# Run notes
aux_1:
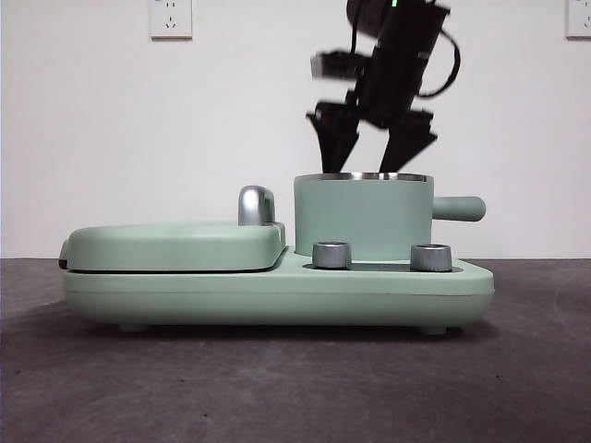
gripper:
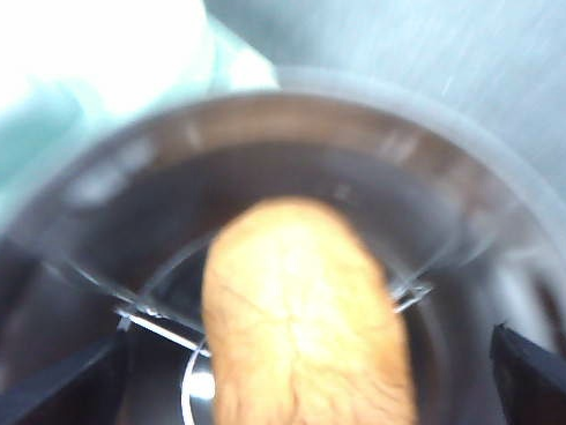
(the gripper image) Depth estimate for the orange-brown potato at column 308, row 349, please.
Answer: Approximately 121 millimeters.
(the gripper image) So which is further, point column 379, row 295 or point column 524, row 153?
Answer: Point column 524, row 153.
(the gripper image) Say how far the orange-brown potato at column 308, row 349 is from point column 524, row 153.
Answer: Approximately 205 millimeters.
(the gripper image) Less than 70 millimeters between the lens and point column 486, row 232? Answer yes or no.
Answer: No.
